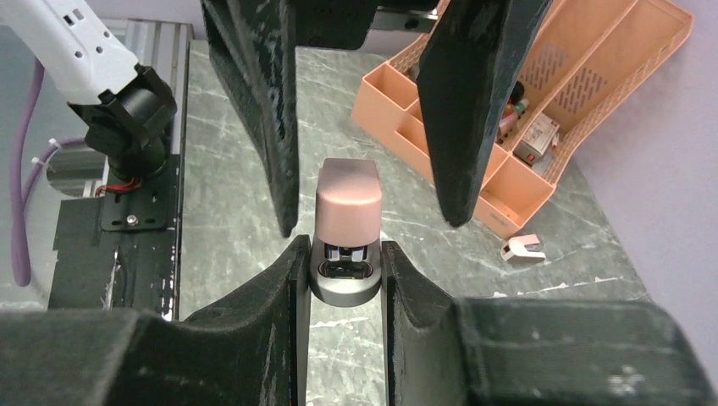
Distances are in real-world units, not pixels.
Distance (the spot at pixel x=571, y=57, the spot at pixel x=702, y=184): 28.9 cm
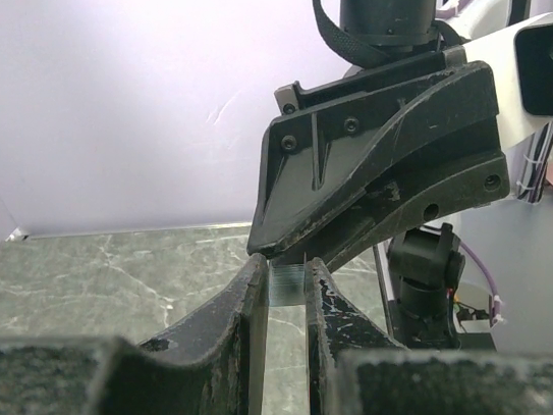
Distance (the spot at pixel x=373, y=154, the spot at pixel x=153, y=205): 76.6 cm
